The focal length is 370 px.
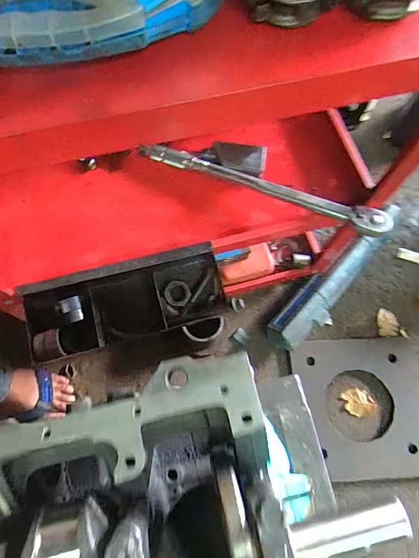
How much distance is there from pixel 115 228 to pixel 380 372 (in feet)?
2.31

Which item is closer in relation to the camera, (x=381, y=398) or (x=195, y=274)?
(x=195, y=274)

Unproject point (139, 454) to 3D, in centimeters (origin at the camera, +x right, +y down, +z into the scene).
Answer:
(-5.1, 12.7, 27.7)

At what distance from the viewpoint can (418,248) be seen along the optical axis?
102.2 cm

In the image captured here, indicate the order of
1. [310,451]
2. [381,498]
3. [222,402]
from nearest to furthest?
[222,402], [310,451], [381,498]

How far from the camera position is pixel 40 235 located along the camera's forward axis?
63.4 cm

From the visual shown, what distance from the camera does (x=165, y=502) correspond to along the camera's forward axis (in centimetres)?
39.5

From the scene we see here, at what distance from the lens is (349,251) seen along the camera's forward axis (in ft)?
3.07

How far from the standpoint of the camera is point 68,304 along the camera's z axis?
1.863ft

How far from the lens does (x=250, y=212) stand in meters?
0.64

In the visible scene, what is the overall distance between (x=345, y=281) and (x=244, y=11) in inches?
28.18

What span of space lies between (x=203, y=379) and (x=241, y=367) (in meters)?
0.03

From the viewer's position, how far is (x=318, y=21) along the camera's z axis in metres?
0.33

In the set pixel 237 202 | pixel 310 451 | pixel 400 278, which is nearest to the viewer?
pixel 310 451

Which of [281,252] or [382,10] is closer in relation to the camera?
[382,10]

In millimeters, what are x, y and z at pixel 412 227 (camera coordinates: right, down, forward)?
(572, -147, 1053)

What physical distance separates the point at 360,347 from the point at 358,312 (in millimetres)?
91

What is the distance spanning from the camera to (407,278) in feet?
3.39

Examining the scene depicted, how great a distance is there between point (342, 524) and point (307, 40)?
1.361ft

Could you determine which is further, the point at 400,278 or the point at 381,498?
the point at 400,278

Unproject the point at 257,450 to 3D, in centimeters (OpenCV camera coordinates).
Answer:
(3.8, 13.7, 30.6)

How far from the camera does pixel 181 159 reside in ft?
2.11

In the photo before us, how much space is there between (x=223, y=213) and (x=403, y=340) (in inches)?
23.99
